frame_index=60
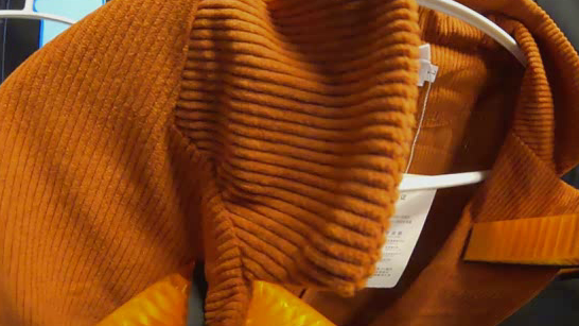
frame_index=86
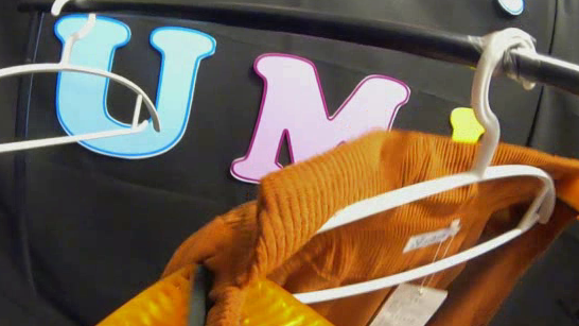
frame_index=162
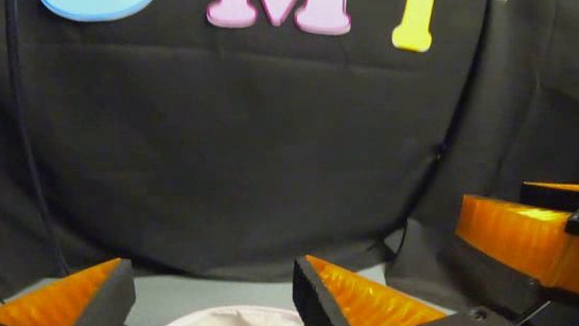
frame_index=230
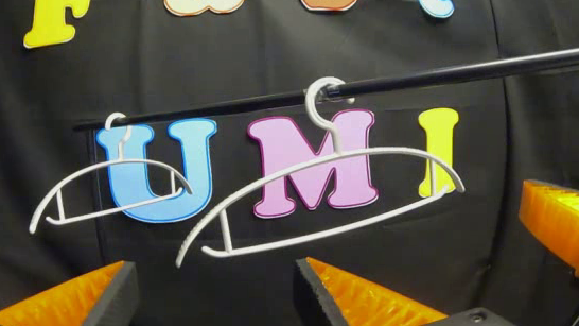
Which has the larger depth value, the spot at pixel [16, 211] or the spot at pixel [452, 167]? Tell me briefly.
Looks like the spot at pixel [452, 167].
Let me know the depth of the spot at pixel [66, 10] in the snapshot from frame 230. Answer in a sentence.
It's roughly 79.8 centimeters from the lens.
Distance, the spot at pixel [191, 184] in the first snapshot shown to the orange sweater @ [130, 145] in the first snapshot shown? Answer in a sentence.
They're about 2.5 centimeters apart.
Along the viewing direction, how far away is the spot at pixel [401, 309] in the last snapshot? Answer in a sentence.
That's 11.4 centimeters.
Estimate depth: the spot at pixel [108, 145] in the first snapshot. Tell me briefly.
About 9.7 centimeters from the camera.
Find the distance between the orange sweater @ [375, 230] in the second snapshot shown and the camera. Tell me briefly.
Looks like 17.8 centimeters.
